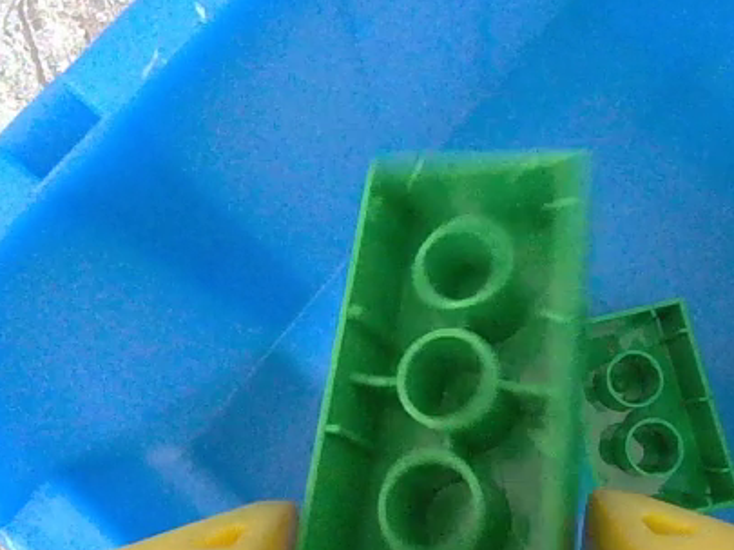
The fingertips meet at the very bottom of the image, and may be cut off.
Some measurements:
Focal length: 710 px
The approach-axis offset between the TCP and the long bright blue plastic bin @ [125, 244] is 3.2 centimetres.
Centering the claw on the long green plastic brick @ [444, 407] means moving it 0.0 centimetres to the right and 1.4 centimetres up.
Along its own axes, the gripper should go toward the long bright blue plastic bin @ [125, 244] by 5.0 centimetres to the left and 2.7 centimetres up.
I need to move sideways to line up with the small green brick @ [651, 407], and the move is 5.0 centimetres to the right.
The small green brick @ [651, 407] lies at roughly 16.5 centimetres from the camera.
The remaining forward travel before the fingers are even with the long green plastic brick @ [444, 407] is 0.8 centimetres.
